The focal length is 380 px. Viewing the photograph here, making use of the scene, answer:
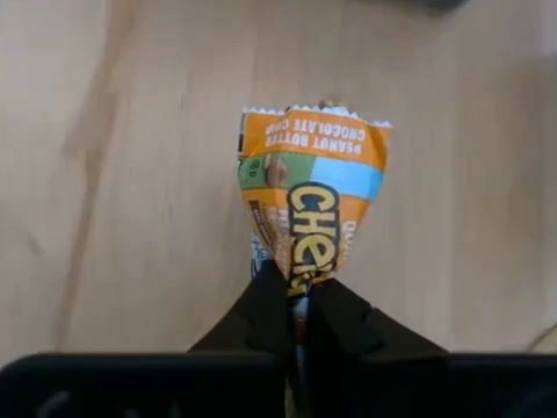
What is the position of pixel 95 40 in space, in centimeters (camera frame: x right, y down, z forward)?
(-6.6, -6.1, 13.1)

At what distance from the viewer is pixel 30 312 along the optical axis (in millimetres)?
111

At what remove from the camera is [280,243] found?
9.2 cm

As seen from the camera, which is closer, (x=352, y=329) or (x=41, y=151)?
(x=352, y=329)

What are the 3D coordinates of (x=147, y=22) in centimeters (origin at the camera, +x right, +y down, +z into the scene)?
(-4.9, -7.0, 13.8)

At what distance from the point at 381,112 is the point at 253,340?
127 millimetres

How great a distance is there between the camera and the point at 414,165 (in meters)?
0.161

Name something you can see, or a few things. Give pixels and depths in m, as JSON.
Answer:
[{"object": "orange-wrapped granola bar", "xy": [311, 191], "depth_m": 0.093}]

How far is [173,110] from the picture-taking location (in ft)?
0.444

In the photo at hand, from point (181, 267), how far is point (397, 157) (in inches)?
3.85

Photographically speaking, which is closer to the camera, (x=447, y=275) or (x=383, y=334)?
(x=383, y=334)

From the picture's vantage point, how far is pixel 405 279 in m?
0.151

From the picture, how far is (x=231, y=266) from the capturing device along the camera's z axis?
0.433 ft

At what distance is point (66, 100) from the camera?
12.5 cm

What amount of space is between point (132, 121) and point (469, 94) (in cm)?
14.7

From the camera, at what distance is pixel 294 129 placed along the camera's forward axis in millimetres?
95

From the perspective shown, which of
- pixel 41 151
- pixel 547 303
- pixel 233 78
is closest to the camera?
pixel 41 151

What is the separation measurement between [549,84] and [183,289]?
19.7 cm
